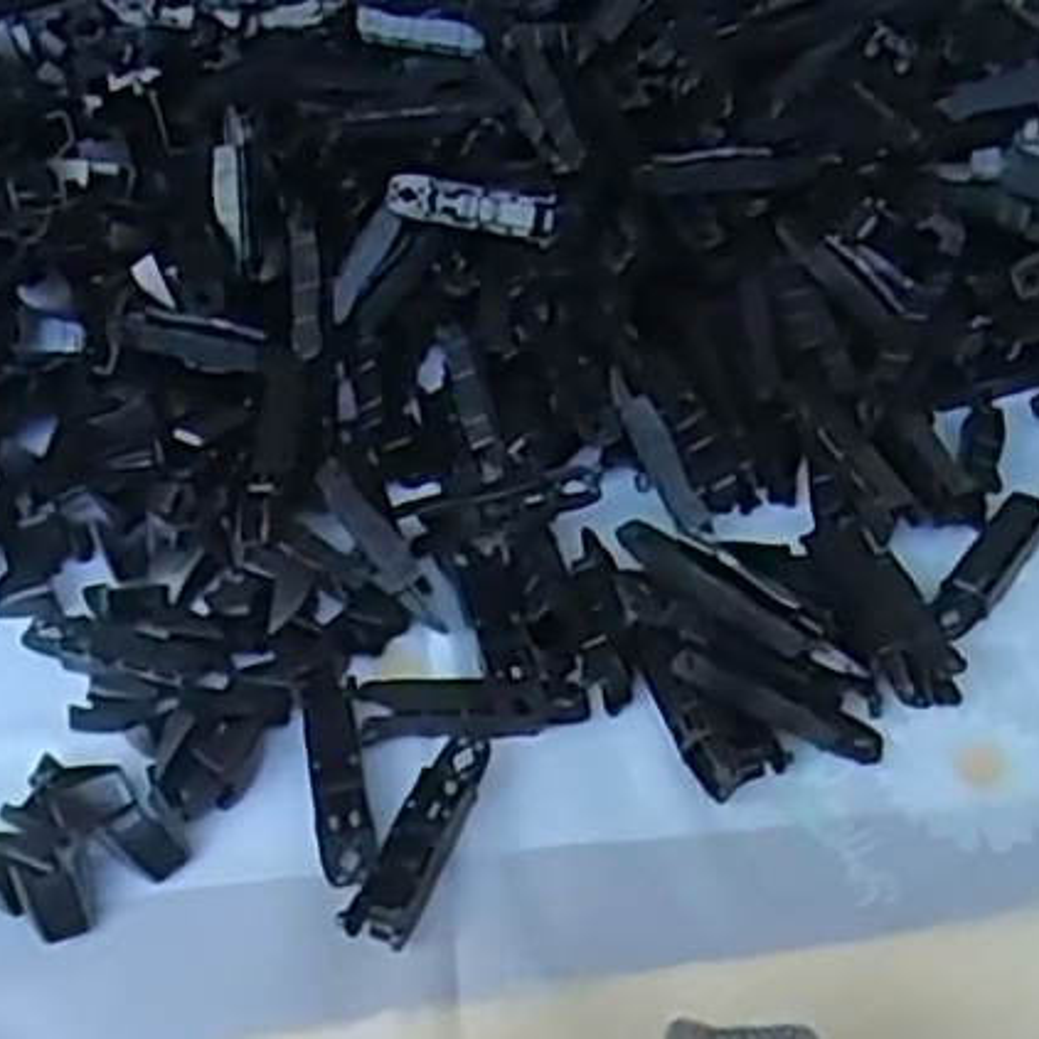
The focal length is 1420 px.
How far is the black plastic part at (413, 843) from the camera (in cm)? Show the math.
Endpoints: (476, 738), (369, 935)
True span ~ 6.0 cm
Span in pixels = sqrt((476 - 369)**2 + (935 - 738)**2) = 224 px
Distance from the camera = focal length * true span / span in pixels = 1420 * 6.0 / 224 = 38.0 cm
